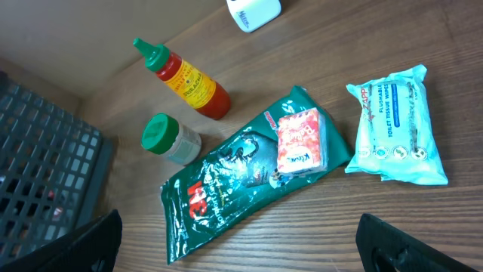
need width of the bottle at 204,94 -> 4.6 cm.
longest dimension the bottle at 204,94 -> 17.8 cm.
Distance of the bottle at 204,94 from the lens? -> 39.0 cm.
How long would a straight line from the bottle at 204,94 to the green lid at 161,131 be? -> 8.8 cm.
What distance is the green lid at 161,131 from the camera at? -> 38.1 cm.
